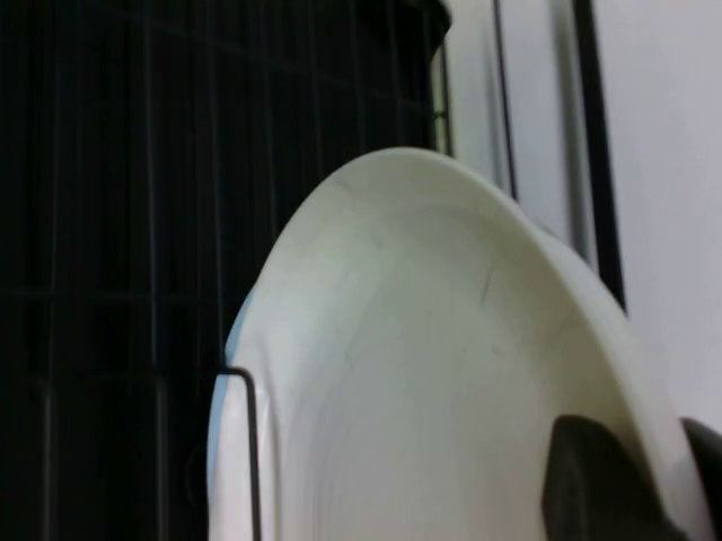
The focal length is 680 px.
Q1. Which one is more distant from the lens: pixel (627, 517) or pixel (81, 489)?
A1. pixel (81, 489)

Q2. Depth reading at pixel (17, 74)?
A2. ~0.272 m

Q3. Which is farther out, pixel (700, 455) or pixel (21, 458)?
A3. pixel (21, 458)

